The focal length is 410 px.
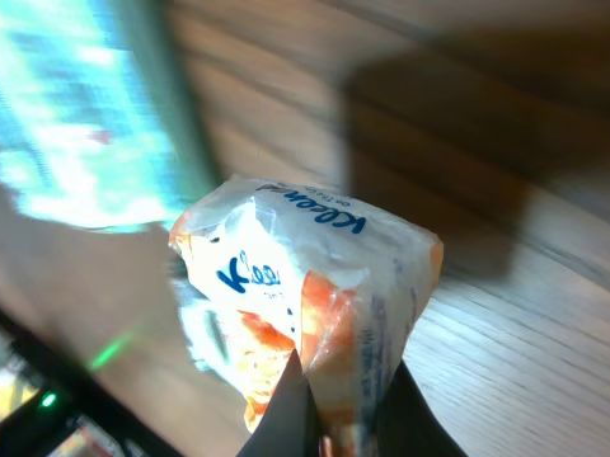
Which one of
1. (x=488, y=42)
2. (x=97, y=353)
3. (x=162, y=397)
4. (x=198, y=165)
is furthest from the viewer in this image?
(x=97, y=353)

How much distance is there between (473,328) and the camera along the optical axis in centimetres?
11.9

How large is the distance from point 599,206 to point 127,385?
421mm

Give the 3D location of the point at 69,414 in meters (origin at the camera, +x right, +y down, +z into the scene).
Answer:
(-0.264, 0.210, 0.480)

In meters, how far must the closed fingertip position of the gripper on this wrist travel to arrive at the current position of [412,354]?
0.057

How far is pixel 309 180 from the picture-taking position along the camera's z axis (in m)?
0.126

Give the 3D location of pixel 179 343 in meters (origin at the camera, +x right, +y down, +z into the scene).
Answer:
(-0.077, 0.072, 0.262)

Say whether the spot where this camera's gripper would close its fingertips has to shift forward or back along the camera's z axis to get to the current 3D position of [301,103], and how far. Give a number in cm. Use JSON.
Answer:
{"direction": "forward", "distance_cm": 1.8}

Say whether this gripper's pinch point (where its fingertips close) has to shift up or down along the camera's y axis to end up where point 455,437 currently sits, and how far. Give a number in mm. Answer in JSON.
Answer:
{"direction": "down", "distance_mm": 45}

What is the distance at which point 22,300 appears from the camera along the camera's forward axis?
460 millimetres

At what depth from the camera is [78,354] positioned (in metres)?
0.451

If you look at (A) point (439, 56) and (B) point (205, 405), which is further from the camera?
(B) point (205, 405)

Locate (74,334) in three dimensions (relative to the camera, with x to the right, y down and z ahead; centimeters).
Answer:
(-22.0, 10.2, 40.8)

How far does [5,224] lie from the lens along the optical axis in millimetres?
340

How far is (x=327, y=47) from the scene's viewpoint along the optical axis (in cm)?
9.9

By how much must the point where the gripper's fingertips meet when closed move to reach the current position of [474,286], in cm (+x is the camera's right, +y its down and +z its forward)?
(4.1, -1.9, 1.6)

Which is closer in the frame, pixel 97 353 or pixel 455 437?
pixel 455 437

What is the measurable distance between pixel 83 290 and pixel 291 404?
29.7 centimetres

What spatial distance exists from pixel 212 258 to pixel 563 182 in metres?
0.077

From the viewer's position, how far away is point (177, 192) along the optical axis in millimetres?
141

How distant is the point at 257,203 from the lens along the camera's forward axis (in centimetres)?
8.7

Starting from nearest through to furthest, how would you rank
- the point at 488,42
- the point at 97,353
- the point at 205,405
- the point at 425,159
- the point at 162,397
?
the point at 488,42
the point at 425,159
the point at 205,405
the point at 162,397
the point at 97,353

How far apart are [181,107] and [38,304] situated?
381 mm

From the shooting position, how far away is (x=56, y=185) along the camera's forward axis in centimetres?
14.2

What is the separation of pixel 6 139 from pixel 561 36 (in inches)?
6.01

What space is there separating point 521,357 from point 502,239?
4.0 cm

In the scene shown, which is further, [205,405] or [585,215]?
[205,405]
